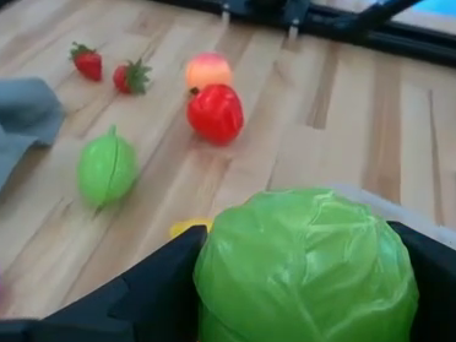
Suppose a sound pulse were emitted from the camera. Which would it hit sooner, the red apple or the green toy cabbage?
The green toy cabbage
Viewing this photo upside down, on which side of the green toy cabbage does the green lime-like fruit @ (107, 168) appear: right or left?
Right
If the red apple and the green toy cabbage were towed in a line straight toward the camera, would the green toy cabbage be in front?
Yes
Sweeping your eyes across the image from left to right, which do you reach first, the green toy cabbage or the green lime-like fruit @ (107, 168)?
The green lime-like fruit
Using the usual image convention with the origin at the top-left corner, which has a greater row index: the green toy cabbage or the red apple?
The green toy cabbage
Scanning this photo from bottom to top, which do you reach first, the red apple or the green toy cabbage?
The green toy cabbage
